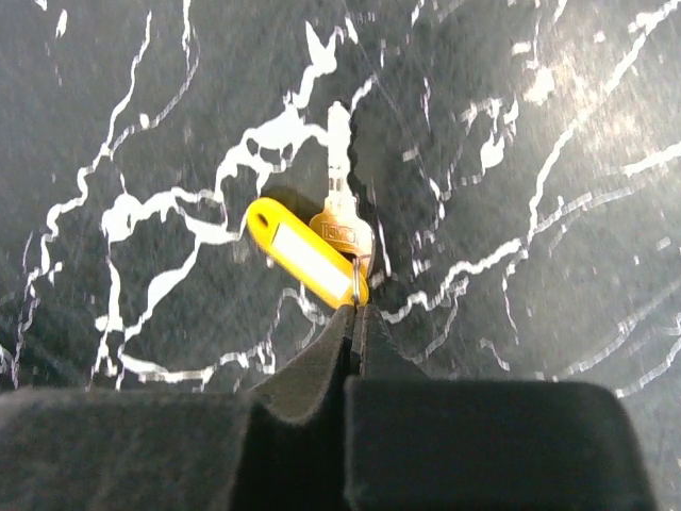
1. From the surface at (545,306), how far is the surface at (675,484)? Roughly is fine.
roughly 3 inches
2. Looking at this photo, would you say the surface at (247,445) is nearer to the camera than the surface at (149,311)? Yes or no?
yes
3. From the camera, how far is the surface at (217,113)? Roughly is fine.
roughly 6 inches
4. If I'm looking through this camera, how far away is the surface at (545,306)? Roughly is fine.
roughly 6 inches
